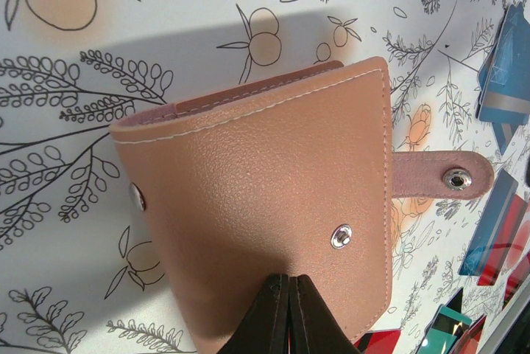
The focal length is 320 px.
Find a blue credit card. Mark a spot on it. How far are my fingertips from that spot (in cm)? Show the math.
Where the fingertips would meet: pixel (289, 291), depth ≈ 9.5 cm
Blue credit card: pixel (503, 189), depth ≈ 24.7 cm
Ahead = object depth − fingertip depth = 24.7 − 9.5 = 15.2 cm
Right of the fingertips ≈ 17.1 cm
Down from the fingertips ≈ -2.4 cm
Distance = √(ahead² + right² + down²) = √(15.2² + 17.1² + (-2.4)²) = 23.0 cm
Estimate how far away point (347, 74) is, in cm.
8.6
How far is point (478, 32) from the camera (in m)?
0.159
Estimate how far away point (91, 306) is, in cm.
8.0
